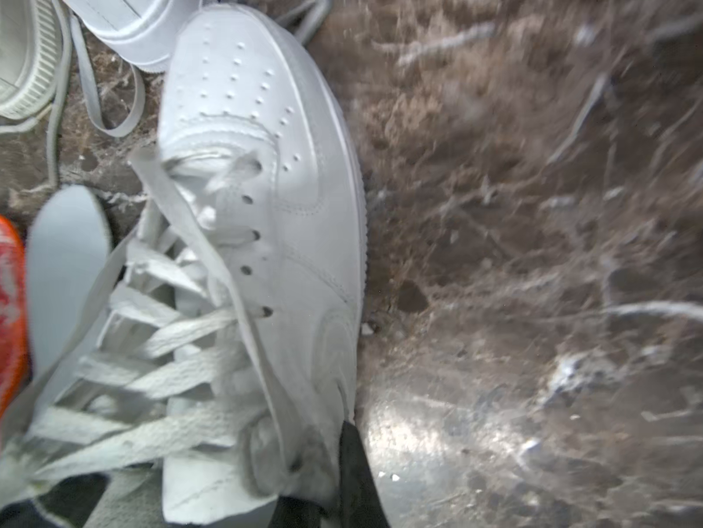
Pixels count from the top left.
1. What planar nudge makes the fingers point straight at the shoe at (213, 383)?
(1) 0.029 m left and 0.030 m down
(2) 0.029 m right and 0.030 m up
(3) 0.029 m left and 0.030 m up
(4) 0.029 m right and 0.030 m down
(3)
